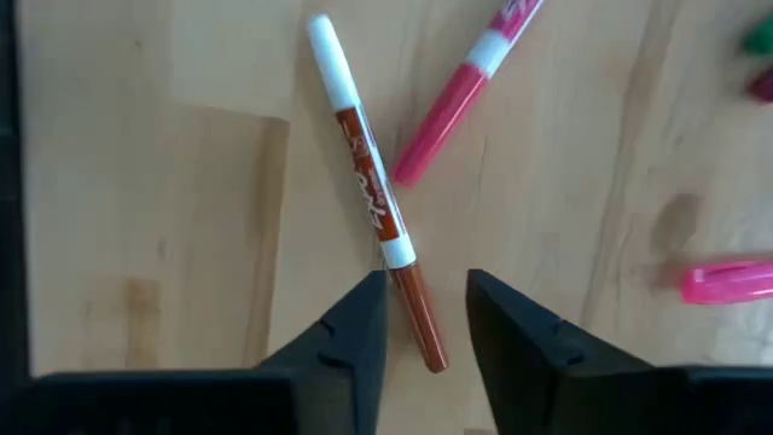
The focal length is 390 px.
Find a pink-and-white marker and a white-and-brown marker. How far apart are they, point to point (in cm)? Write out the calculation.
Pink-and-white marker: pixel (453, 103), depth ~ 13.3 cm
White-and-brown marker: pixel (367, 181), depth ~ 13.7 cm
Difference in the image plane ~ 3.9 cm
Depth difference = 13.7 - 13.3 = 0.4 cm
Total distance = sqrt(difference in the image plane**2 + depth difference**2) = sqrt(3.9**2 + 0.4**2) = 3.9 cm
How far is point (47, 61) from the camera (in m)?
0.133
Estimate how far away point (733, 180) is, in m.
0.149
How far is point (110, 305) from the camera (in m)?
0.151
